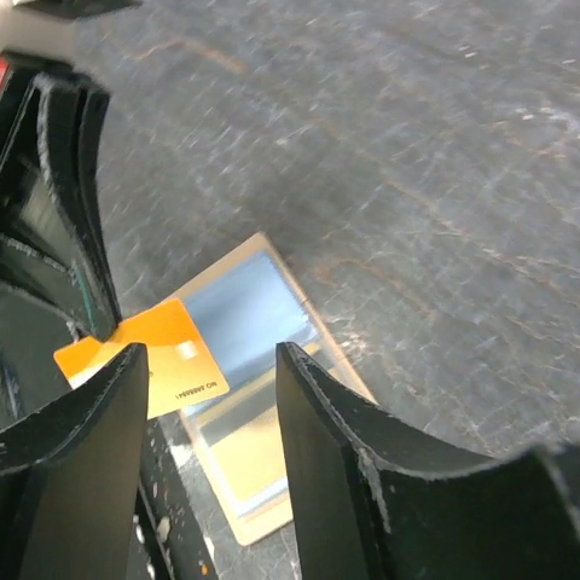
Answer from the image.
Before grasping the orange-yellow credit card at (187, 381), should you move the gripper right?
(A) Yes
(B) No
B

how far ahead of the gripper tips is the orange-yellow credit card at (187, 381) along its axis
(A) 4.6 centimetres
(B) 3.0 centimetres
A

